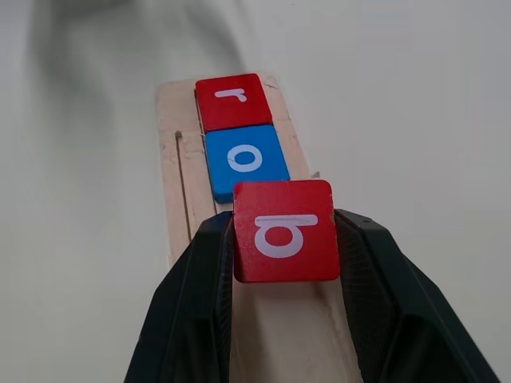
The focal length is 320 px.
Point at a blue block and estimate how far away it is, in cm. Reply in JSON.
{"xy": [247, 153], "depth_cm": 13.6}
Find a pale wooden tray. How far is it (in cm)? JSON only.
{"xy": [291, 337], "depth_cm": 10.7}
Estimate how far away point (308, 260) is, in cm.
9.1
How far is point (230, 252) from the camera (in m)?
0.086
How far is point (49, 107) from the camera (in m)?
0.155
